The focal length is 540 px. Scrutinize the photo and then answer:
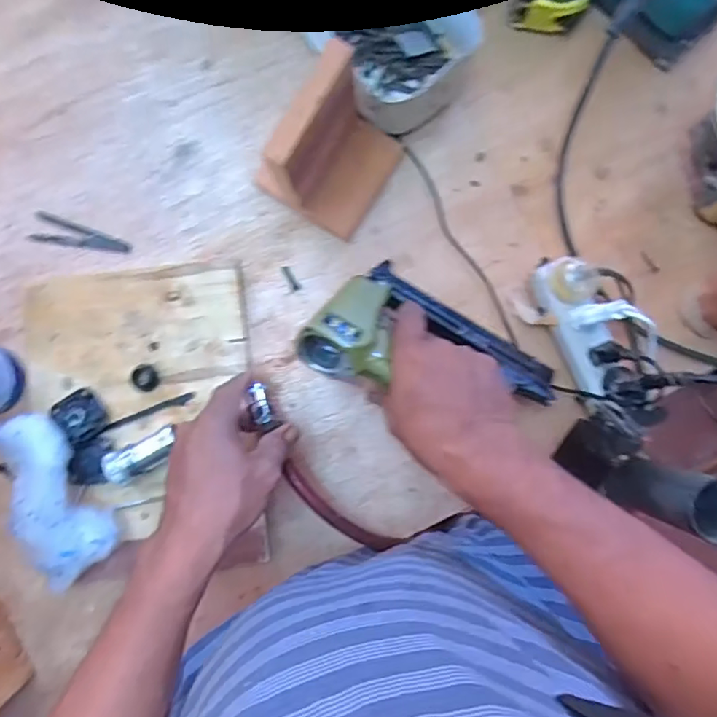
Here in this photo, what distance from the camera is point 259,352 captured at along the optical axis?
506 millimetres

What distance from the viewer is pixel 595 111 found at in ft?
1.684

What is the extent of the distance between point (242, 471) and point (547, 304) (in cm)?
29.8

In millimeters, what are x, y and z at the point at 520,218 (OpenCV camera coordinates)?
(153, -132, 509)

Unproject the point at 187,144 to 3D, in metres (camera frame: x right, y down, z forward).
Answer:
(-0.163, -0.204, 0.513)

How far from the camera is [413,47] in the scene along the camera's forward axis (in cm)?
50.1

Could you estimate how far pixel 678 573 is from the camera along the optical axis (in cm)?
28.9

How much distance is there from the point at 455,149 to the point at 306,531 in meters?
0.385

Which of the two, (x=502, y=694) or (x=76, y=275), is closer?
(x=502, y=694)

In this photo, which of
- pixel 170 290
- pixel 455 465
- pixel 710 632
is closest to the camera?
pixel 710 632

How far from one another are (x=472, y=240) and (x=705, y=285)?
0.220 metres

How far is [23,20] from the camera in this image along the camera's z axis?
20.12 inches

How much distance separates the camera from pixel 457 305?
1.648 ft

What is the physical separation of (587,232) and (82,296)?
479 millimetres

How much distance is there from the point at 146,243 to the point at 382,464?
0.305m

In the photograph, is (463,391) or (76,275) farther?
(76,275)

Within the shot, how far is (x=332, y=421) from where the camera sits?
0.511 metres

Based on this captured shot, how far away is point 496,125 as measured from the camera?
513 mm

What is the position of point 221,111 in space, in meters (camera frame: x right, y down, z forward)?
(-0.130, -0.233, 0.508)

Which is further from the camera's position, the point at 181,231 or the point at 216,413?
the point at 181,231

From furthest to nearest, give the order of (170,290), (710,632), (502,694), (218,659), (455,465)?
(170,290), (455,465), (218,659), (710,632), (502,694)

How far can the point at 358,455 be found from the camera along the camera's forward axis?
0.509 m

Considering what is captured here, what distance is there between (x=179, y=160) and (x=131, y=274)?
118 millimetres
